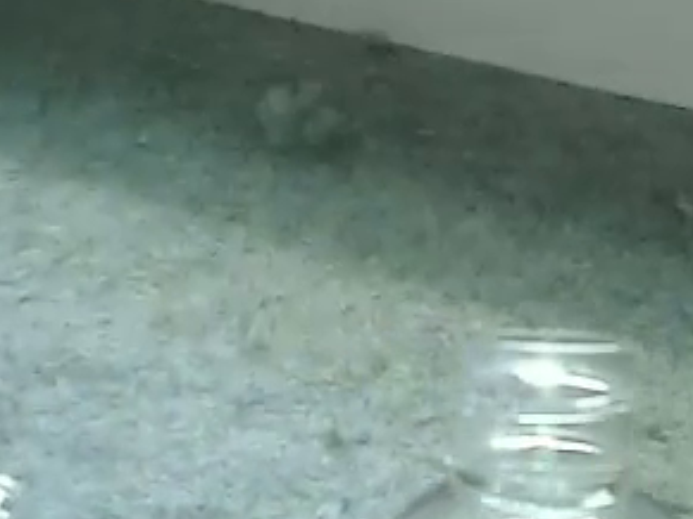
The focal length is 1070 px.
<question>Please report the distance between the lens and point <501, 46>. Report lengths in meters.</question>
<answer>0.48 m from the camera.</answer>
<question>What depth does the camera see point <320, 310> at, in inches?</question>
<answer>Somewhere near 14 in.</answer>
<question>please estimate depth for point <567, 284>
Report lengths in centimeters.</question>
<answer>It's roughly 36 cm from the lens.</answer>
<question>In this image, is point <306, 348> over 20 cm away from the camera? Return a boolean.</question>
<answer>true</answer>
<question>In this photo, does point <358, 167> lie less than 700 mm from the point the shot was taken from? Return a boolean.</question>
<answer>true</answer>
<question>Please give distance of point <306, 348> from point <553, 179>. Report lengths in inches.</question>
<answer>They're about 5 in apart.</answer>
